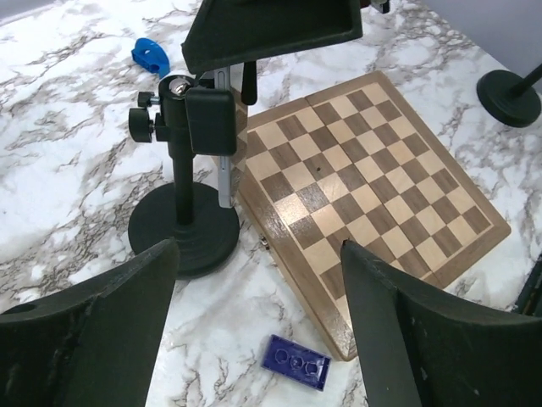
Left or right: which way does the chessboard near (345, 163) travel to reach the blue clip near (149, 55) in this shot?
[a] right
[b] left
[b]
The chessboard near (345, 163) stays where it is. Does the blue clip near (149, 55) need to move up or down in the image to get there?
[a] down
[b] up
[a]
